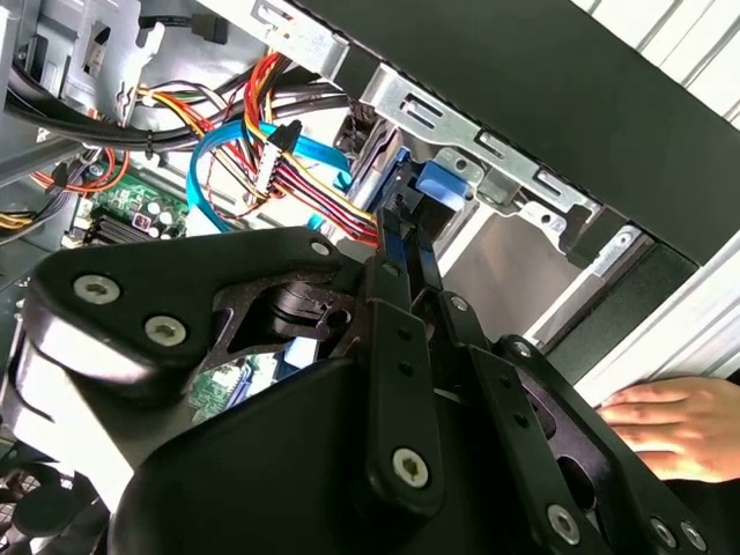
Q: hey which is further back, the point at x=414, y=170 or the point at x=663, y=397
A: point at x=663, y=397
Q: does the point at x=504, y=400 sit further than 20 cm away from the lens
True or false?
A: false
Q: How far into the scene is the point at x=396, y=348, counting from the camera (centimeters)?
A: 8.8
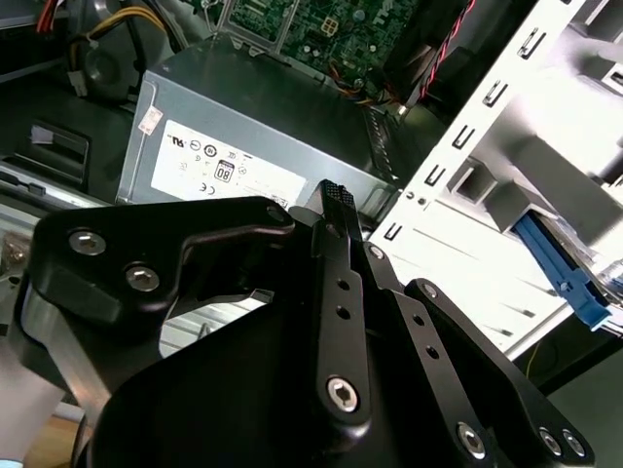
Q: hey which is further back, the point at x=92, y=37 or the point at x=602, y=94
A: point at x=602, y=94
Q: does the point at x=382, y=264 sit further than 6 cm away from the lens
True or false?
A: true
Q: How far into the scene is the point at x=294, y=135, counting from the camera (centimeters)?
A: 20.1
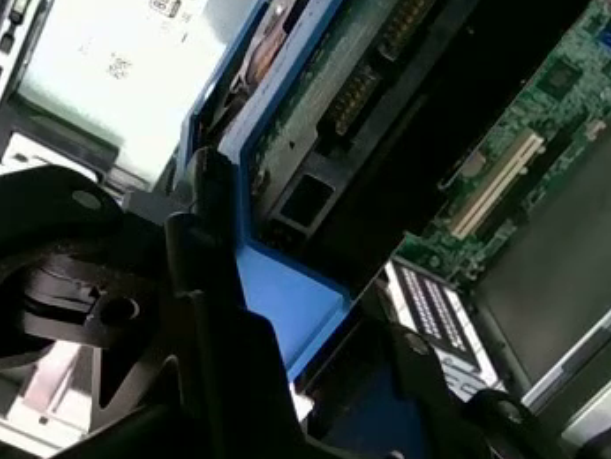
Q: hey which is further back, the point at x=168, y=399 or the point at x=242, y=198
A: point at x=242, y=198
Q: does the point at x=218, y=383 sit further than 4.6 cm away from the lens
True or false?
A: true
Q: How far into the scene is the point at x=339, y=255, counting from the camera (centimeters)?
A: 12.8
